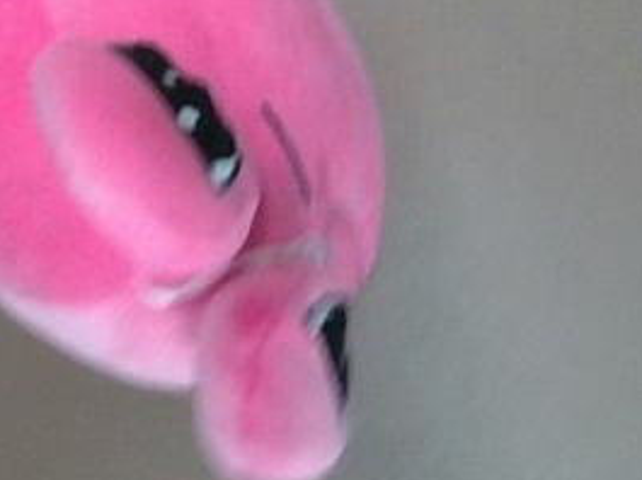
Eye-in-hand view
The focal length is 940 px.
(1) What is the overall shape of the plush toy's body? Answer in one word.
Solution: Round
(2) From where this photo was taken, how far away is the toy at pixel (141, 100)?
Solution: around 18.5 centimetres
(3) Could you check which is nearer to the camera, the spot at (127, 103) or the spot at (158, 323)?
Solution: the spot at (127, 103)
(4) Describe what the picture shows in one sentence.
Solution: A slightly blurry close-up of a pink plush toy with black and white eyes, seen against a plain grey background.
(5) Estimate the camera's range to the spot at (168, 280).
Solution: around 19.7 centimetres
